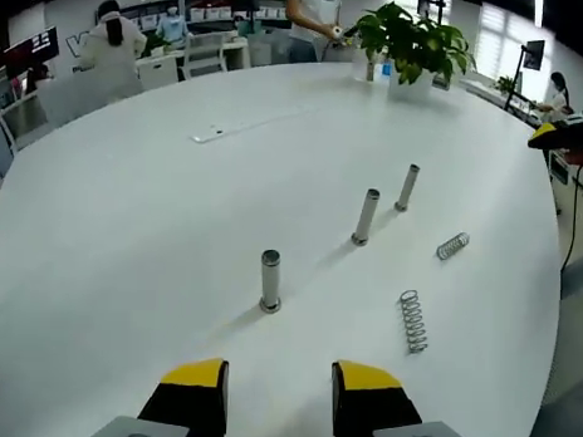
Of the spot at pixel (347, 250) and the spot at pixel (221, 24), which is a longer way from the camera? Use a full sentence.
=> Of the spot at pixel (347, 250) and the spot at pixel (221, 24), the one sitting further away is the spot at pixel (221, 24).
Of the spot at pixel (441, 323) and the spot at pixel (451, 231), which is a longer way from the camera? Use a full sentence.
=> Of the spot at pixel (441, 323) and the spot at pixel (451, 231), the one sitting further away is the spot at pixel (451, 231).
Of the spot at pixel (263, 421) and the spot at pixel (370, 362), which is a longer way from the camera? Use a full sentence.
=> Of the spot at pixel (263, 421) and the spot at pixel (370, 362), the one sitting further away is the spot at pixel (370, 362).
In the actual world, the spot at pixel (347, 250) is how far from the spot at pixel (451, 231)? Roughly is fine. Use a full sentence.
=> The straight-line distance between the spot at pixel (347, 250) and the spot at pixel (451, 231) is 14 cm.
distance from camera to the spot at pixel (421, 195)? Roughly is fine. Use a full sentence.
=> Along the camera's viewing axis, the spot at pixel (421, 195) is 33 cm out.
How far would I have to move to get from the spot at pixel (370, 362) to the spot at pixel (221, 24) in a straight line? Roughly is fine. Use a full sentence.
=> The distance of the spot at pixel (370, 362) from the spot at pixel (221, 24) is about 596 cm.
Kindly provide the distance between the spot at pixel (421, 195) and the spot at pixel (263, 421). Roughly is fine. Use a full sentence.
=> Measured in 3D, the distance from the spot at pixel (421, 195) to the spot at pixel (263, 421) is 32 cm.
